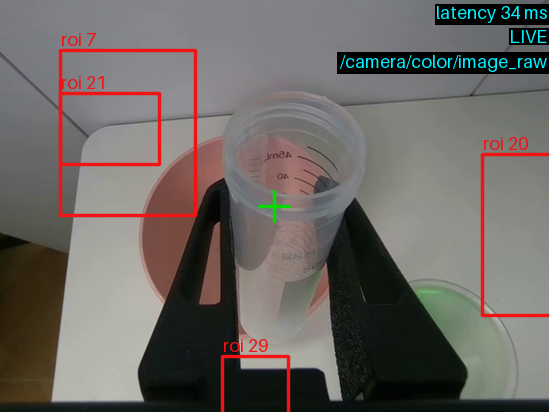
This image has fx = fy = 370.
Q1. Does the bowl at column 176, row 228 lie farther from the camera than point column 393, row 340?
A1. Yes

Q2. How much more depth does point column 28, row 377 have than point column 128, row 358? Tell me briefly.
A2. Approximately 67 cm.

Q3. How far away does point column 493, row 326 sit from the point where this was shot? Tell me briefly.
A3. The camera is 21 cm from point column 493, row 326.

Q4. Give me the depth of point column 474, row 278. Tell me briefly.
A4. Approximately 32 cm.

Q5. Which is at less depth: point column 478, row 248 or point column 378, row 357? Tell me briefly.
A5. Going with point column 378, row 357.

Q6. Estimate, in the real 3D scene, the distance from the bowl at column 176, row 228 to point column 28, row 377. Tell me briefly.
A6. I'd say 103 cm.

